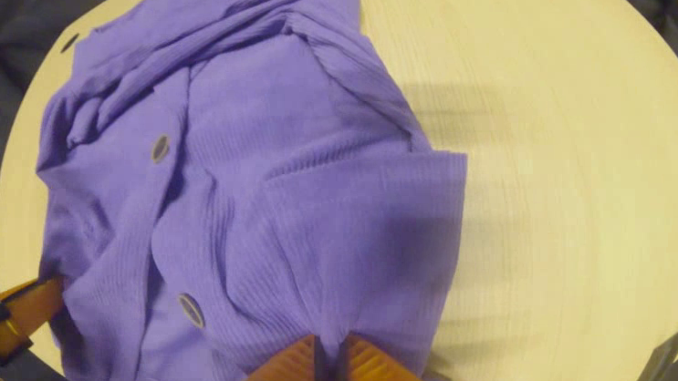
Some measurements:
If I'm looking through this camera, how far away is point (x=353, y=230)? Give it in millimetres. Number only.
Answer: 137
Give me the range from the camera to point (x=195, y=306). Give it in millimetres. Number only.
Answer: 134
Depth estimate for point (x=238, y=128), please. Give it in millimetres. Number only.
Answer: 168
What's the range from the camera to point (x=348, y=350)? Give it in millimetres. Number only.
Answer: 113
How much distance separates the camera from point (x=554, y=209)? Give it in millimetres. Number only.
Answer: 133
